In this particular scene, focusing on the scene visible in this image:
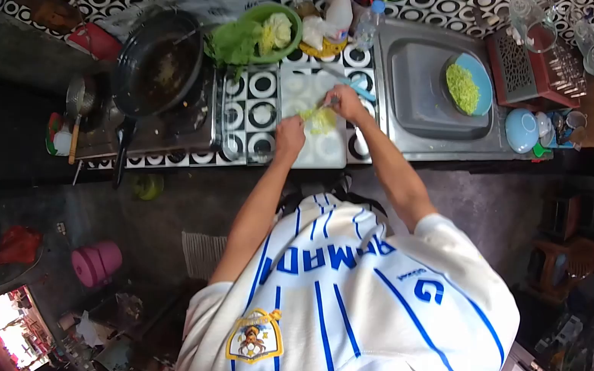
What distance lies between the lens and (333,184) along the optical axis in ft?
5.148

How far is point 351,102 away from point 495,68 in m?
0.687

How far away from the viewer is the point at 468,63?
0.548 m

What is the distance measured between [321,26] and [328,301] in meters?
0.650

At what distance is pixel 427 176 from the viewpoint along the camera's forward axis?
1.486 meters

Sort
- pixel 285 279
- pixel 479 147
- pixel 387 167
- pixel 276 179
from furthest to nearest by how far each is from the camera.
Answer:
pixel 479 147 → pixel 276 179 → pixel 387 167 → pixel 285 279

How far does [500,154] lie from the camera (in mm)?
662

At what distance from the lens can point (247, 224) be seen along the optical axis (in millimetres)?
421

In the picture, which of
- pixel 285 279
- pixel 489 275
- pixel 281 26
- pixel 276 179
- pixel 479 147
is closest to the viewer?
pixel 489 275

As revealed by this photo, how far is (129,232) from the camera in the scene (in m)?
1.570

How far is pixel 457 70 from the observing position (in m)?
0.554

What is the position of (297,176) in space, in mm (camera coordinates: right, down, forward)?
(4, -65, 1701)

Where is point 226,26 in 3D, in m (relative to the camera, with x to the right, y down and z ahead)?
(-0.186, -0.397, 0.474)

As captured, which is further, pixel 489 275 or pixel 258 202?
pixel 258 202

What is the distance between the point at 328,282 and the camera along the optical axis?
11.23 inches

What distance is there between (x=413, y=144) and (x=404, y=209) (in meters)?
0.373

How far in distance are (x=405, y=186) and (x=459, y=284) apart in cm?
24.0

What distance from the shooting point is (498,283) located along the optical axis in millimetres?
177

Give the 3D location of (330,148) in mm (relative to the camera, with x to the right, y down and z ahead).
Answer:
(99, -109, 681)

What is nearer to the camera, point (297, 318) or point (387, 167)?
point (297, 318)

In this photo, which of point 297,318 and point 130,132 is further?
point 130,132

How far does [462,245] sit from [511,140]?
79.8cm

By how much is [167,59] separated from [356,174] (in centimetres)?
121.5
